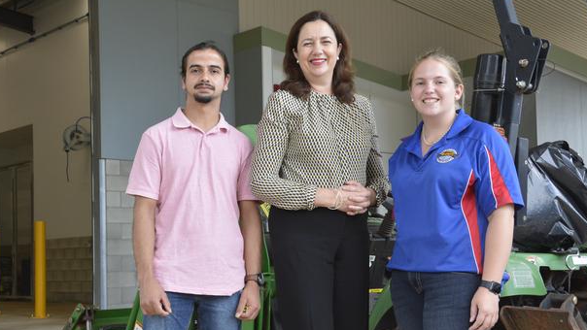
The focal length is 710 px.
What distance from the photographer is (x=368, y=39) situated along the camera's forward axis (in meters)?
13.4

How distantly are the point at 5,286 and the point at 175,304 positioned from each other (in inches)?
545

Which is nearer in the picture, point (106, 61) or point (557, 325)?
point (557, 325)

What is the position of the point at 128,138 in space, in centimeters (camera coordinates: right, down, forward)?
(-222, -36, 959)

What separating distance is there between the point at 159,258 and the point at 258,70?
8414 mm

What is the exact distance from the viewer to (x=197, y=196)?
238 cm

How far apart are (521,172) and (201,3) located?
853 cm

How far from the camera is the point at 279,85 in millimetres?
2468

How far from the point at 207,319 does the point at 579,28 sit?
46.5ft

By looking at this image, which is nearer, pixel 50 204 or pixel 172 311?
pixel 172 311

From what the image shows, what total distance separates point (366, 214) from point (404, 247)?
0.26 m

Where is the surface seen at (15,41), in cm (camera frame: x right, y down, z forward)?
(-515, -229, 1313)

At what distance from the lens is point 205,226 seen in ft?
7.74

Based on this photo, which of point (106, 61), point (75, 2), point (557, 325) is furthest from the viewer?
point (75, 2)

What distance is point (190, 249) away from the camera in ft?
7.71

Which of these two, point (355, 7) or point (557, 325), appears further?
point (355, 7)

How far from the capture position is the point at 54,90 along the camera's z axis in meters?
12.2

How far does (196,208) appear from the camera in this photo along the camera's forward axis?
2370 mm

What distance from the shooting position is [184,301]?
2344mm

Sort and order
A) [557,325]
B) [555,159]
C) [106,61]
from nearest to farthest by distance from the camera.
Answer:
1. [557,325]
2. [555,159]
3. [106,61]

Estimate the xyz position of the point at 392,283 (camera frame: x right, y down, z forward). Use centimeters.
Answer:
(31, 38, 224)

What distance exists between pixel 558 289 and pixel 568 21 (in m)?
12.2

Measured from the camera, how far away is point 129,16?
31.6 feet
